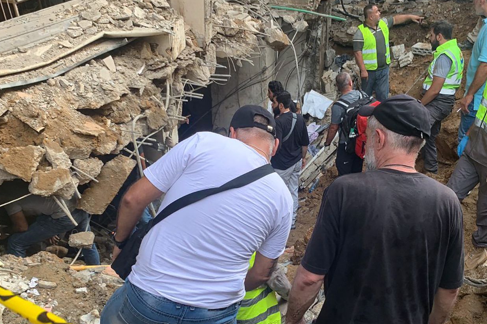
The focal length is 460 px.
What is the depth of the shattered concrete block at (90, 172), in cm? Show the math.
Edge pixels: (73, 164), (103, 164)
Actual size ≈ 28.4 cm
Apparent size = 103 − 73 = 30 px
Distance = focal length × actual size ÷ apparent size = 460 × 28.4 ÷ 30 = 435.5 cm
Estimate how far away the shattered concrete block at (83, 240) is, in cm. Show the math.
Edge pixels: (68, 240), (94, 239)
Actual size ≈ 23.8 cm
Apparent size = √((94 − 68)² + (240 − 239)²) = 26 px
Distance = focal length × actual size ÷ apparent size = 460 × 23.8 ÷ 26 = 421.1 cm
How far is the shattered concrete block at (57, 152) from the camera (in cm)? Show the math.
Edge pixels: (44, 138), (66, 169)
Actual size ≈ 33.1 cm
Apparent size = √((66 − 44)² + (169 − 138)²) = 38 px
Distance = focal length × actual size ÷ apparent size = 460 × 33.1 ÷ 38 = 400.7 cm
